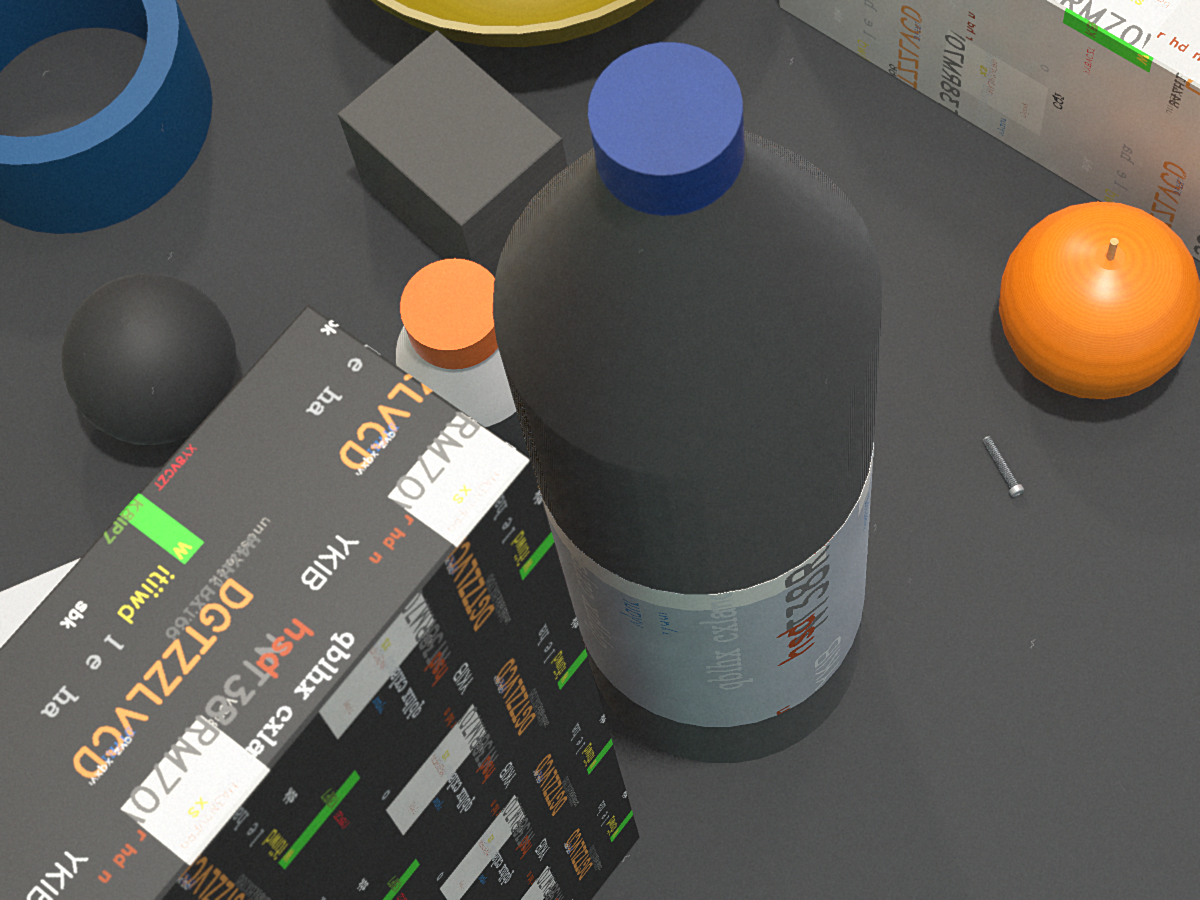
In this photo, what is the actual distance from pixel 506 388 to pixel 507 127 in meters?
0.112

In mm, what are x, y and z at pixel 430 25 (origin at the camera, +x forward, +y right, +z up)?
(772, -58, 145)

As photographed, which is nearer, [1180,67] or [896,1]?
[1180,67]

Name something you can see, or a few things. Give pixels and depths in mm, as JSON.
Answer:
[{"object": "ball", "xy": [148, 358], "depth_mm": 720}, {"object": "bolt", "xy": [1003, 468], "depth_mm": 733}]

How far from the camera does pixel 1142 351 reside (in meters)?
0.701

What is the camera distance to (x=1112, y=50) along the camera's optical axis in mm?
696

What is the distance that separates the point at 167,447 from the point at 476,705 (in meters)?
0.309

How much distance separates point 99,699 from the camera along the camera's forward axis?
415 mm

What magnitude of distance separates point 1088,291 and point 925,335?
0.075 meters

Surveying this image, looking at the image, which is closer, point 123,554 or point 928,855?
point 123,554

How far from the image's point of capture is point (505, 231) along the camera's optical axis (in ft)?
2.498

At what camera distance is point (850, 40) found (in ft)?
2.622

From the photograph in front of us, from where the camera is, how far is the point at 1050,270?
70.4cm

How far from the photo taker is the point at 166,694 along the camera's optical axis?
1.360 ft

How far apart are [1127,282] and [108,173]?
0.343 metres

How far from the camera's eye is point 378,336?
2.546ft

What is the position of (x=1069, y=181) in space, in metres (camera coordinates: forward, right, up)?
(0.775, 0.161, 0.092)

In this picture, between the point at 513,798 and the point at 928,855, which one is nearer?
the point at 513,798
